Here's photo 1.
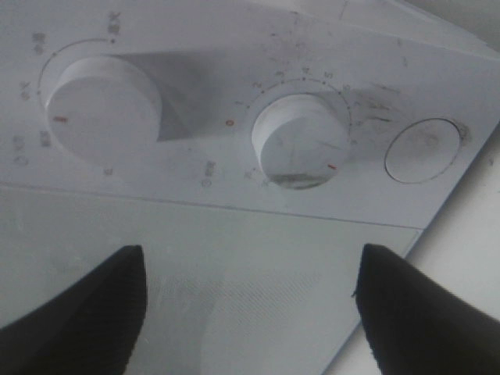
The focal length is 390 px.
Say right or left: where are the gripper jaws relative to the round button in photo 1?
Left

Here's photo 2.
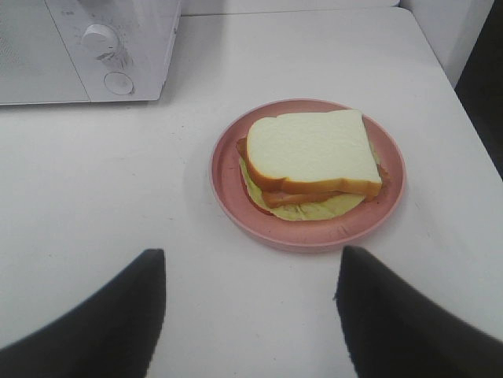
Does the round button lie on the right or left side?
Left

